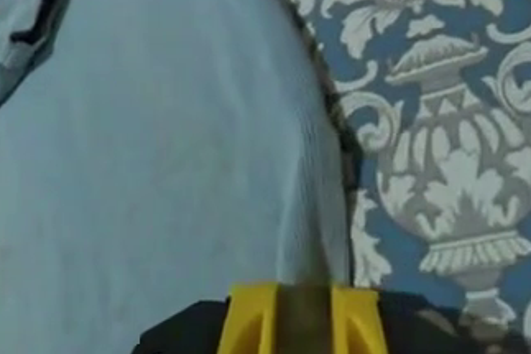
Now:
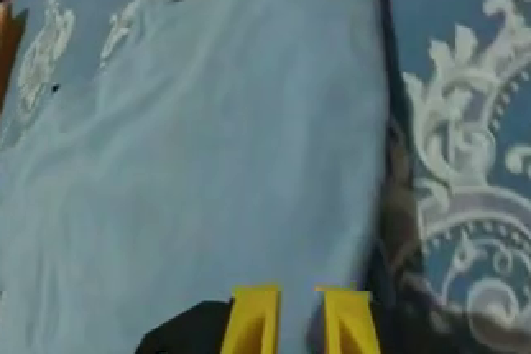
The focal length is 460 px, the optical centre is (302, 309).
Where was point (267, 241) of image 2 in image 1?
out of view
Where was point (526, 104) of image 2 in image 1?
out of view
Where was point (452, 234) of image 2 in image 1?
out of view
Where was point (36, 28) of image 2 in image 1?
out of view
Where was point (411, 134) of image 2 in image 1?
out of view
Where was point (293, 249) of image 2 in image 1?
out of view
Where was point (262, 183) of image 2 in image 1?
out of view
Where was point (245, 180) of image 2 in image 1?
out of view
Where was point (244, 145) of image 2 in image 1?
out of view
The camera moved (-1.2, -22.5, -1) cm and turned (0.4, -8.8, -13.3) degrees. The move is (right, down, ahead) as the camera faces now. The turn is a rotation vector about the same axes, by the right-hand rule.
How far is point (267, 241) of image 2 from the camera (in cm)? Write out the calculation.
Same point in image 1: out of view, so can't triangulate
Estimated depth ~ 32.6 cm
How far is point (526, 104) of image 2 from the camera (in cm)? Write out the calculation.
Same point in image 1: out of view, so can't triangulate
Estimated depth ~ 23.0 cm
